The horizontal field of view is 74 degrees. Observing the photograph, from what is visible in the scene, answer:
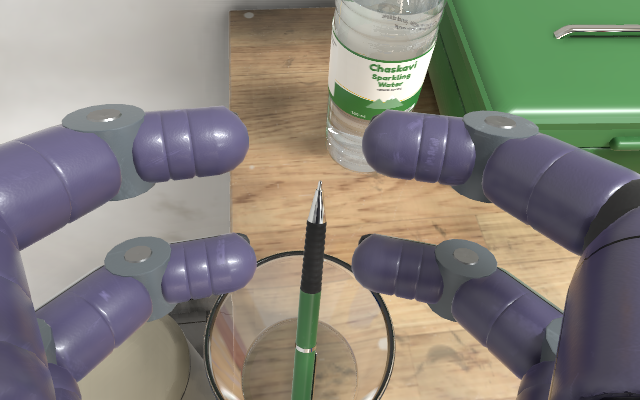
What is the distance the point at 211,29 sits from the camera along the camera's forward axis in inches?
18.66

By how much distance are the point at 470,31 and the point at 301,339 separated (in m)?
0.25

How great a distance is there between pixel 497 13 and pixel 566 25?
0.161ft

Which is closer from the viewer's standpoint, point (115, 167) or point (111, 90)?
point (115, 167)

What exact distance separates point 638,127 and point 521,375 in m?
0.25

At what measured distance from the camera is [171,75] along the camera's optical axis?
51.9 centimetres

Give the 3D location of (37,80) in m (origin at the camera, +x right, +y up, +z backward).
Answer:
(-0.331, 0.140, -0.502)

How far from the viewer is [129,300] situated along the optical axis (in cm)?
12.0

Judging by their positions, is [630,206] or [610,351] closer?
[610,351]

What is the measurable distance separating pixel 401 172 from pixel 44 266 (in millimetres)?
969

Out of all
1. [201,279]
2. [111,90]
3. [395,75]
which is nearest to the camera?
[201,279]

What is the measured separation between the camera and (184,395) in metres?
0.78

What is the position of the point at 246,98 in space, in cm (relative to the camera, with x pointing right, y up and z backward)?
(-6.6, 9.1, -38.2)

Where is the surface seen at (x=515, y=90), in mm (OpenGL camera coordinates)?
(128, 72, -281)

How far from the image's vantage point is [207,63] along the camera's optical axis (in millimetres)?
511

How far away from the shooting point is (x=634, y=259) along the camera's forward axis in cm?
6.5

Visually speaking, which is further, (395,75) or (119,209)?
(119,209)

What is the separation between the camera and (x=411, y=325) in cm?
27.6

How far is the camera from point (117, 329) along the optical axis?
0.381ft

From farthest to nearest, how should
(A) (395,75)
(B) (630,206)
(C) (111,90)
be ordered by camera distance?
(C) (111,90), (A) (395,75), (B) (630,206)

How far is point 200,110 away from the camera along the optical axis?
11.4 centimetres

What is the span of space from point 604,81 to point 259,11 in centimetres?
32.7

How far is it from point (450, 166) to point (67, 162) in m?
0.09
